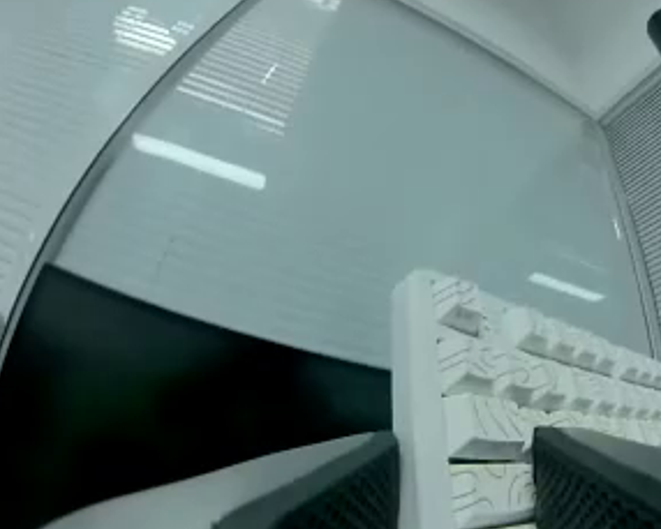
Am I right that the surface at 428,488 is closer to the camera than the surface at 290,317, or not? yes
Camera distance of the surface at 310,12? 56.7 centimetres
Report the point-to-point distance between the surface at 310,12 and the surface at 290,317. 52.9 centimetres
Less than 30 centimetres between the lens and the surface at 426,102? no
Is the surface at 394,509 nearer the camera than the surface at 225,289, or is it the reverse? the surface at 394,509
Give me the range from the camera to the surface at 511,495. 8.3 centimetres
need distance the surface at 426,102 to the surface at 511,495 60.9 centimetres
